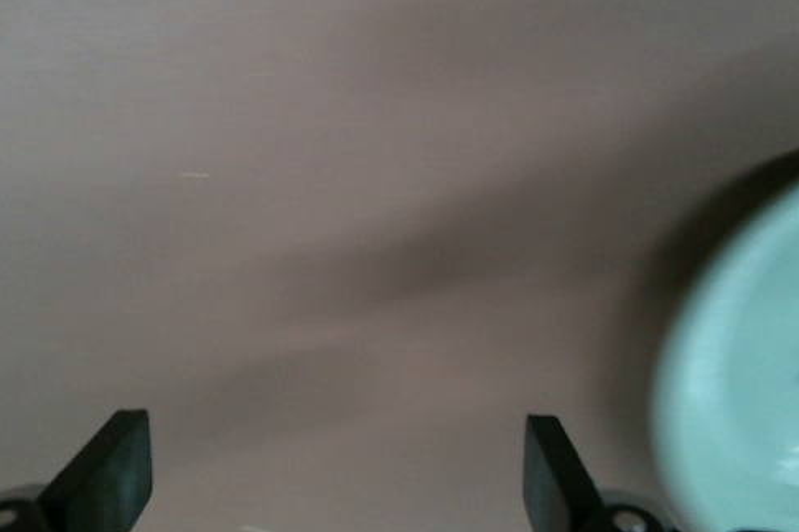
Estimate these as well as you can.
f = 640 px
Is the green plate near [752, 361] left or right of the gripper, and by how much (centimetres)? No need to be exact. right by 15 cm
What's the along-axis gap between the gripper tips and the green plate near [752, 361] (centimetres)? No need to be exact. about 8 cm
